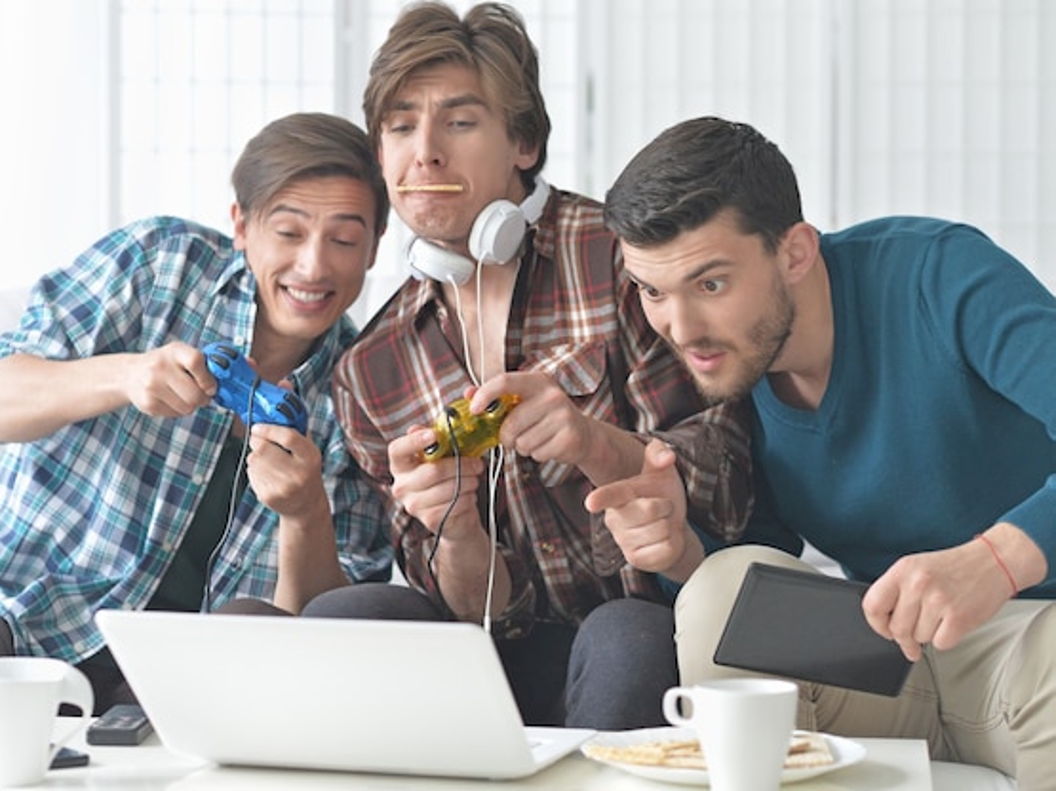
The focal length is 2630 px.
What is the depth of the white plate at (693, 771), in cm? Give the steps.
Edge pixels: (581, 753), (863, 760)
Physical size ≈ 22.6 cm
Size in pixels = √((863 − 581)² + (760 − 753)²) = 282 px
Distance from the camera = focal length × physical size ÷ size in pixels = 2630 × 22.6 ÷ 282 = 210.8 cm
